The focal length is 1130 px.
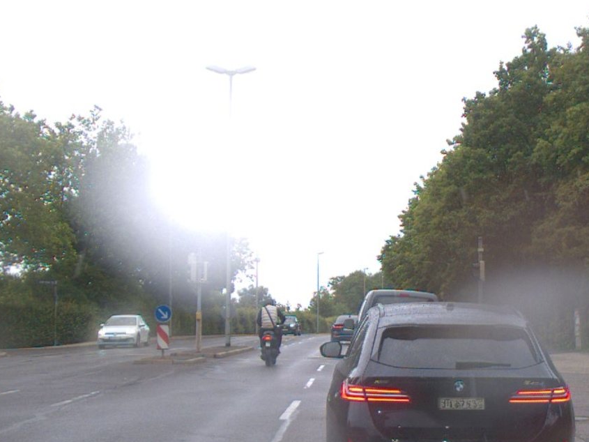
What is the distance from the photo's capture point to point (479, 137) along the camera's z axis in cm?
5508

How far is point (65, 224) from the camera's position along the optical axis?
70370 millimetres

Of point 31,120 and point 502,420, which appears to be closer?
point 502,420

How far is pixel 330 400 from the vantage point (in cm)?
748

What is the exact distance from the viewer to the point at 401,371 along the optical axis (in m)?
7.48

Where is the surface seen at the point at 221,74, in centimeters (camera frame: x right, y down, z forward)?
(-278, -537, 4452)

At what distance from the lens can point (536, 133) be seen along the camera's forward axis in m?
52.4

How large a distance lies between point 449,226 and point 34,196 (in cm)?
2396

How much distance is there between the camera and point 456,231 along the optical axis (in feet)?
202

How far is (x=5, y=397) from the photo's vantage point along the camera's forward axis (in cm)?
1808

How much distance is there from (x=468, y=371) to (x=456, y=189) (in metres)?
52.3

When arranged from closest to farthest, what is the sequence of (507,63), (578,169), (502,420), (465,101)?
(502,420) < (578,169) < (507,63) < (465,101)

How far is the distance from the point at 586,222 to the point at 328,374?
42981 mm

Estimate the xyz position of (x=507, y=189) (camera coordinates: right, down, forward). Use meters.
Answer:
(10.29, -1.48, 53.89)

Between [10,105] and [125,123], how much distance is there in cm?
1111

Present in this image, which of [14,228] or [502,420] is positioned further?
[14,228]

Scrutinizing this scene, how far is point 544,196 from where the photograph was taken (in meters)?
50.8

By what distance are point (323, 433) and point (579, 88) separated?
4290 cm

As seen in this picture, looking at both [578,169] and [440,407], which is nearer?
[440,407]

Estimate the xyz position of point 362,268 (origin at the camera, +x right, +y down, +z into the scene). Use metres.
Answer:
(0.46, 0.31, 7.63)

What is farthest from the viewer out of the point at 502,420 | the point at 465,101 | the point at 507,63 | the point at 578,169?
the point at 465,101

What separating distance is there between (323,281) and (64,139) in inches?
2529

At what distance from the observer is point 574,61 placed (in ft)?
165
